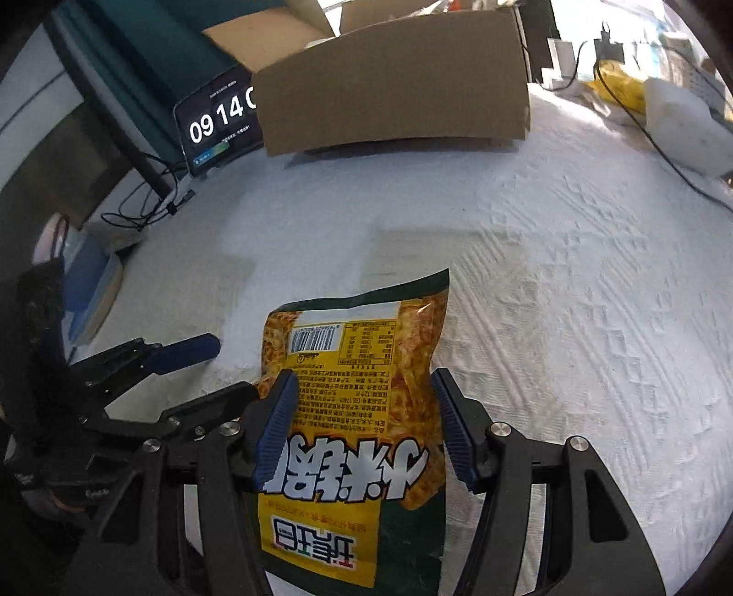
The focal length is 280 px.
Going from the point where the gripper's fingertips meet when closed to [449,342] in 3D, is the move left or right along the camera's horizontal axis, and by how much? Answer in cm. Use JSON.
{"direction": "right", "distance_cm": 4.1}

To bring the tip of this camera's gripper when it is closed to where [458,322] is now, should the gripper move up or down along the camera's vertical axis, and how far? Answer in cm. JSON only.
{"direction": "up", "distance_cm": 2.5}

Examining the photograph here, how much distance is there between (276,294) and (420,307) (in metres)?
0.110

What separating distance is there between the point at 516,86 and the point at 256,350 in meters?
0.276

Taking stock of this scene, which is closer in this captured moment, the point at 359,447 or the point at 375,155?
the point at 359,447

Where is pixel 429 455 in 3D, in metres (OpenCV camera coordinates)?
(0.027, 0.063, 0.099)

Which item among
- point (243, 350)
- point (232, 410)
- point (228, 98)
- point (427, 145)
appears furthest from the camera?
point (228, 98)

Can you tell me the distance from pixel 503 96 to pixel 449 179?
0.293 ft

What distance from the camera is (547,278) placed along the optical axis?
0.128 m

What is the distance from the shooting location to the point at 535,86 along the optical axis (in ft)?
0.872

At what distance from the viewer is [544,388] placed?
0.101 meters

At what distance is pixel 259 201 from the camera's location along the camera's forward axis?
29.3 centimetres

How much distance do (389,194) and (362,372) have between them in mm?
149

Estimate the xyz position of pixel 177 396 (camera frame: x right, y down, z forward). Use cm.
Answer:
(-14.5, 7.6, 17.7)

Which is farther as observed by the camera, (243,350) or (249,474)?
(243,350)

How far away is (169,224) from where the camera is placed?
394mm

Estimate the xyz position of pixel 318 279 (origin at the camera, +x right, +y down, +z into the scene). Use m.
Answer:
(-0.030, -0.014, 0.189)

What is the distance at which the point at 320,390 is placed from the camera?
125 millimetres

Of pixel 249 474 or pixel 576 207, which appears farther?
pixel 576 207

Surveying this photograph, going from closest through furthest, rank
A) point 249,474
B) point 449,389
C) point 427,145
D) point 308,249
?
1. point 249,474
2. point 449,389
3. point 308,249
4. point 427,145

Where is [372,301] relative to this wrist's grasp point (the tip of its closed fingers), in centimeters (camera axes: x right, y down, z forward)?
(0.4, -3.5, 1.8)

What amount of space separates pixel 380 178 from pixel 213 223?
0.716ft

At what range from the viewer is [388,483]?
0.095 metres

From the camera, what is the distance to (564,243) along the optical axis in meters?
0.133

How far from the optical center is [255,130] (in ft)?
1.305

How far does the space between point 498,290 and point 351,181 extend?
6.71 inches

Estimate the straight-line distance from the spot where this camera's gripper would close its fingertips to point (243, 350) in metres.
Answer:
0.096
